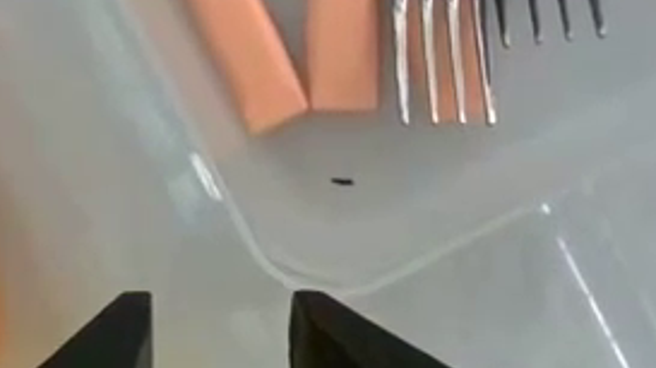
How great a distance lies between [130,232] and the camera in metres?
0.232

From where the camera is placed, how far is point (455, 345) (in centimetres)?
23.1

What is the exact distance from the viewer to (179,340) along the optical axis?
0.761 ft

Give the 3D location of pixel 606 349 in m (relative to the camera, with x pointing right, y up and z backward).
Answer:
(0.074, -0.045, -0.231)

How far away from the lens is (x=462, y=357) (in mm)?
231

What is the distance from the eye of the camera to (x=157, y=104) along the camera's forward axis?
23.2 cm

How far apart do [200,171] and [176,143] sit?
11mm

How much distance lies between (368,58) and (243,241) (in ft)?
0.206

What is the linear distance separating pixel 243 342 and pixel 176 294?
25mm

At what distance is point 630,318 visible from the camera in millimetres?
230

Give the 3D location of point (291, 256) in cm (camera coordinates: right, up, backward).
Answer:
(-1.1, -2.1, -23.1)

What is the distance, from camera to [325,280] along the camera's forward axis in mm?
231

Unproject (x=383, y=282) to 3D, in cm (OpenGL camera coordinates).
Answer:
(1.5, -2.8, -23.1)

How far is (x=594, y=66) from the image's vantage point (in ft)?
0.751

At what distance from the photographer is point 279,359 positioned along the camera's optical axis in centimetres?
23.2

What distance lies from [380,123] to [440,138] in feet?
0.055

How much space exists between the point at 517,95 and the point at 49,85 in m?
0.136

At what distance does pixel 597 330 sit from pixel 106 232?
0.141 m
